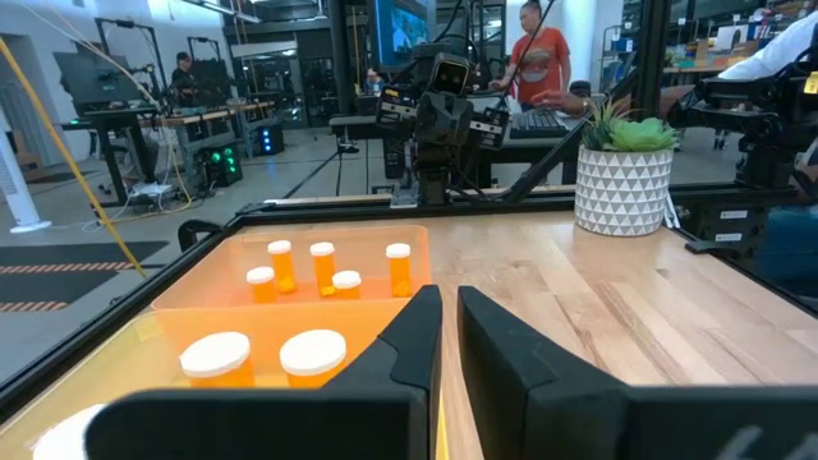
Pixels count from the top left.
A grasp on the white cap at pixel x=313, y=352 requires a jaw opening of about 4.4cm.
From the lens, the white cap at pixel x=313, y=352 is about 28.1cm away.
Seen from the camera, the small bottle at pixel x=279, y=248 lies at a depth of 48.9cm.
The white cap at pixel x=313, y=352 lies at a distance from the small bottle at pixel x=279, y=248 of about 23.6cm.
